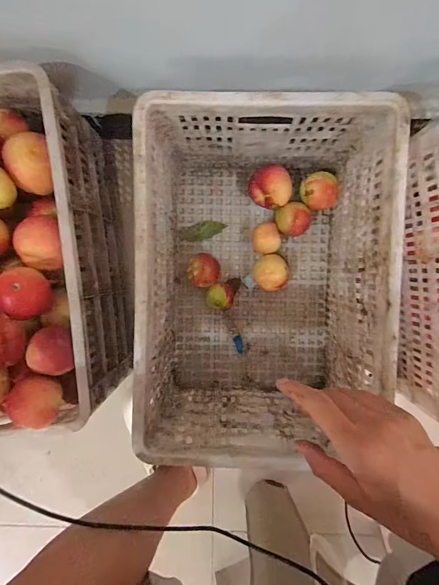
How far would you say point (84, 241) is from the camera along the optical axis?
50.1cm

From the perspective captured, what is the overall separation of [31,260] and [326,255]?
0.513m

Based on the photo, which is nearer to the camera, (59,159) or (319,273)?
(59,159)

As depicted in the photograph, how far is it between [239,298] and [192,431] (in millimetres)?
279

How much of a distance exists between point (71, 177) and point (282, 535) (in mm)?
713

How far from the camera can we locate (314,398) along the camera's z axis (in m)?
0.266

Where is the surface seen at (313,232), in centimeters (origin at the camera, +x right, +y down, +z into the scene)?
(19.0, -12.1, 67.2)

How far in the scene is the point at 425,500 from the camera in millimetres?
222

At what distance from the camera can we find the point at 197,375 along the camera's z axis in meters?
0.687

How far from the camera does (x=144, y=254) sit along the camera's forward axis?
42.4 centimetres

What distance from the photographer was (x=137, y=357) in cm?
42.9

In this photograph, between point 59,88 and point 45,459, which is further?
point 45,459

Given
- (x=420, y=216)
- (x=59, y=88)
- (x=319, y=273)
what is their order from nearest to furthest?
(x=59, y=88) < (x=420, y=216) < (x=319, y=273)

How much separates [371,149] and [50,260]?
1.555 feet

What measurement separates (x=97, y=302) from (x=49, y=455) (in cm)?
43.2

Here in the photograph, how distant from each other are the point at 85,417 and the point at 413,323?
546mm

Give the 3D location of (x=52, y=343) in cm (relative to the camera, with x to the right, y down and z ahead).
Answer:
(-21.5, 6.6, 42.8)

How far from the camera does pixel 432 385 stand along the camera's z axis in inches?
21.07

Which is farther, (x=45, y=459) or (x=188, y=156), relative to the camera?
(x=45, y=459)

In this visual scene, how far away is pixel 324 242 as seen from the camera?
0.669 m

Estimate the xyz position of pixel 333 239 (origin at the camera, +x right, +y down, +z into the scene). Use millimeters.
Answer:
(218, -102, 640)

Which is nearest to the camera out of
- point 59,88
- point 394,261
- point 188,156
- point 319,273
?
point 394,261

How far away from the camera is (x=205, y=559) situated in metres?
0.733
